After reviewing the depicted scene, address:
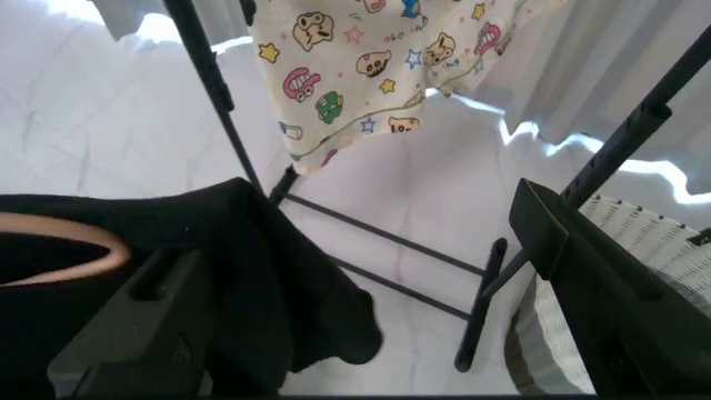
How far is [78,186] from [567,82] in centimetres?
170.5

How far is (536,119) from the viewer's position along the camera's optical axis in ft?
4.258

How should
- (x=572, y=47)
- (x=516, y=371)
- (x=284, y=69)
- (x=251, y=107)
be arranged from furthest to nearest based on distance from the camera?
(x=251, y=107)
(x=572, y=47)
(x=516, y=371)
(x=284, y=69)

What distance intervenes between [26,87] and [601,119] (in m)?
2.279

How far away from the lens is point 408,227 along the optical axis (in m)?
1.160

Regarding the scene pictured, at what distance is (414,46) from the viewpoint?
0.490 m

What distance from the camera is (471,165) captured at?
1.264 meters

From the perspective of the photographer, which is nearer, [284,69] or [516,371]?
[284,69]

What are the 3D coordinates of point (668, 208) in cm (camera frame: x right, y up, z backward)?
(103.7, -3.2, -115.1)

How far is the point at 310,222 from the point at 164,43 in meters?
1.114

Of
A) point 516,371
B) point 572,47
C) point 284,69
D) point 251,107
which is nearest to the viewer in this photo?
point 284,69

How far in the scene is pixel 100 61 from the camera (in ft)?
5.150

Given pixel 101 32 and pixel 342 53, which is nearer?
pixel 342 53

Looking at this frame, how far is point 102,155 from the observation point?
53.10 inches

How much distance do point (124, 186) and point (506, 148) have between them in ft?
4.515

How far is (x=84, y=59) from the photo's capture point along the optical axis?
5.193 ft

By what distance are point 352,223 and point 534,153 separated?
70.3 centimetres

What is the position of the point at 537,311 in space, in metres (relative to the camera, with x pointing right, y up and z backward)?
(0.365, -0.221, -0.695)

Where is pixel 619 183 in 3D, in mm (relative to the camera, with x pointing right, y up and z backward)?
(913, 50, -1202)

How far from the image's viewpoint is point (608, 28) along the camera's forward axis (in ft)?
2.986

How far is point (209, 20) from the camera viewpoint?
133.8 centimetres

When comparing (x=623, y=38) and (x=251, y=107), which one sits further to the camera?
(x=251, y=107)

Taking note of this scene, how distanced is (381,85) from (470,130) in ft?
2.983
